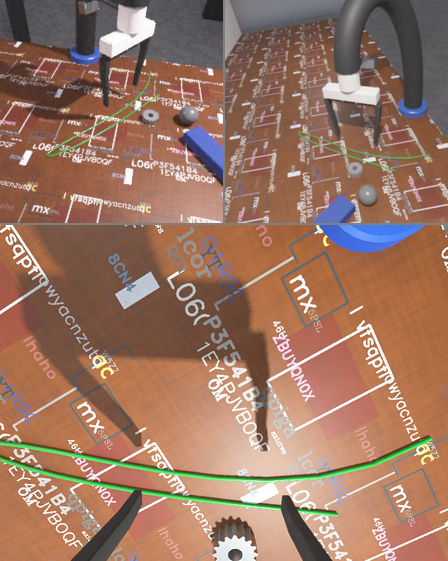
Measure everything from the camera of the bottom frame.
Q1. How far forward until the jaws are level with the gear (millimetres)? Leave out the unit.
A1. 29

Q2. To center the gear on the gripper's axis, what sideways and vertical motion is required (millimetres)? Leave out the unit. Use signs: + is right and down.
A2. [17, 60]

